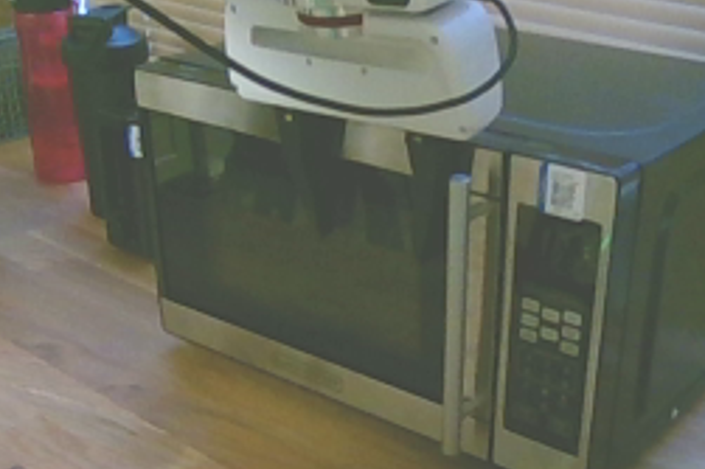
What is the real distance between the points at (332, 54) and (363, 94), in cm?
3.1
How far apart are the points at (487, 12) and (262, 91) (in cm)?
17.7
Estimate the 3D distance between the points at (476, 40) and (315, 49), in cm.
11.5
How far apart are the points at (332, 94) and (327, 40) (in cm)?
3.3
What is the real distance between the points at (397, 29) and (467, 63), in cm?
4.8
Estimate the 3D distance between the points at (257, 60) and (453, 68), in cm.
16.4
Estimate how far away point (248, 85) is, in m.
0.752
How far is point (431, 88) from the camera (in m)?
0.656
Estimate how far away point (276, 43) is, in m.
0.716
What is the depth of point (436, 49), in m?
0.636
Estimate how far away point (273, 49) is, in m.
0.720
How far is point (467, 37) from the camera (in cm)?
62.9
